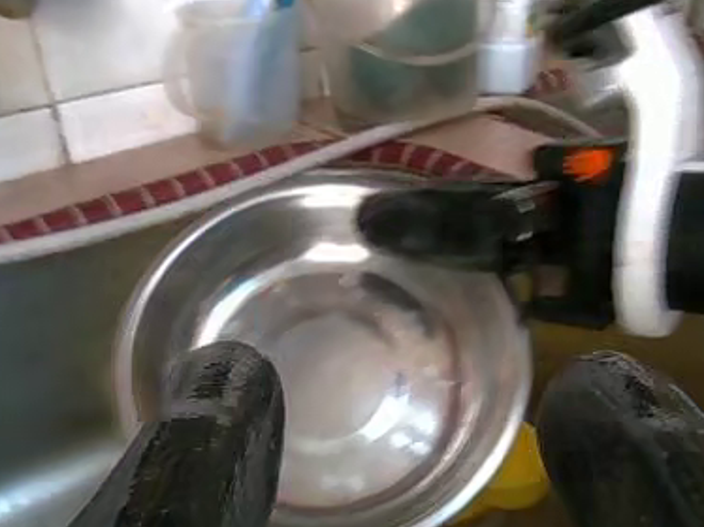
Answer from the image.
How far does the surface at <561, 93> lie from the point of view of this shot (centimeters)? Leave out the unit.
58.4
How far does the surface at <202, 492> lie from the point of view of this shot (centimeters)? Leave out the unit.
6.5
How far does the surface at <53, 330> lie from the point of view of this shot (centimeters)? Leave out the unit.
39.1
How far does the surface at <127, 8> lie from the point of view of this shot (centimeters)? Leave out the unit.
44.9
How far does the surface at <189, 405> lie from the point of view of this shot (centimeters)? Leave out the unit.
8.0
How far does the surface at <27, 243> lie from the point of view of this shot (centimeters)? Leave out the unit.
36.8
